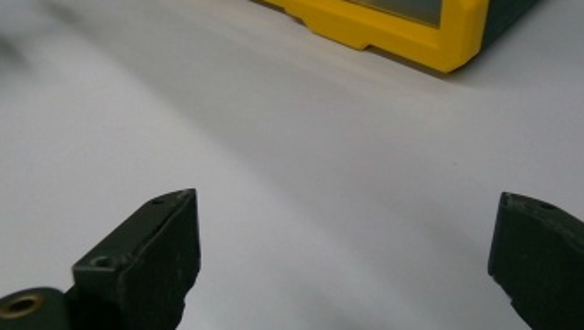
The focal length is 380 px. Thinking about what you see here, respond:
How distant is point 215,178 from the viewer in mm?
214

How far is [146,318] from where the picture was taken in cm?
7.1

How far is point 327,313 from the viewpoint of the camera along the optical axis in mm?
152

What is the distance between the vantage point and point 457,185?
0.176m

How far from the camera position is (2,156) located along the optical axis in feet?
0.903

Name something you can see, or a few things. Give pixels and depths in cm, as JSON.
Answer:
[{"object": "case", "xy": [392, 16], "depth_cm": 23.9}]

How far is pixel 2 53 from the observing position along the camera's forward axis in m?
0.390

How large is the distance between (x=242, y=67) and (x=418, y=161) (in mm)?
151

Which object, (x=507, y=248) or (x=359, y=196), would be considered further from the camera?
(x=359, y=196)

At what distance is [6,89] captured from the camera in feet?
1.114

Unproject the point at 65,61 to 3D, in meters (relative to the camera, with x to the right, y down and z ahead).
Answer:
(-0.201, -0.092, 0.349)

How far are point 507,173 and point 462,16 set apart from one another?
0.083 meters

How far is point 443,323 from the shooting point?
139 mm

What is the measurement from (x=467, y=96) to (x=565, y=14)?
0.344 ft

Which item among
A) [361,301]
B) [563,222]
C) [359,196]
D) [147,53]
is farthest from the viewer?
[147,53]

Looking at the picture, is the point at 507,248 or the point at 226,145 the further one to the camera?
the point at 226,145

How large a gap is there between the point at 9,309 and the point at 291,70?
8.92 inches

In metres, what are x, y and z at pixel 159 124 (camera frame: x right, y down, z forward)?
(-0.088, -0.027, 0.258)
